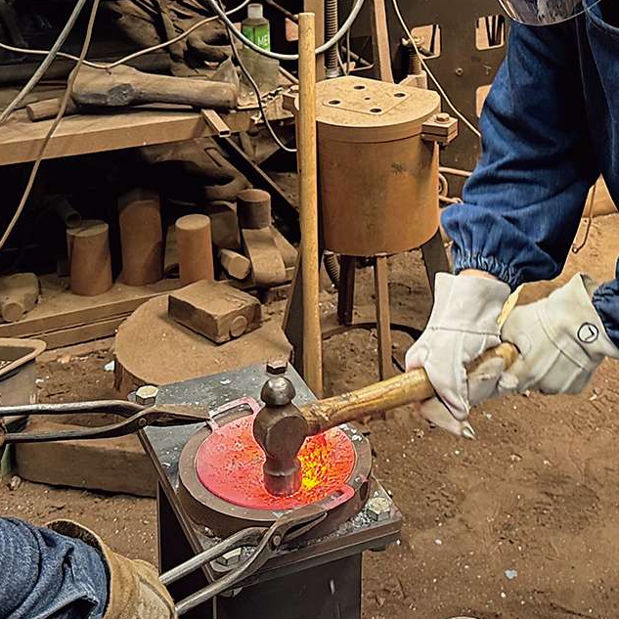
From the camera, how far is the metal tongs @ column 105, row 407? 1.54 m.
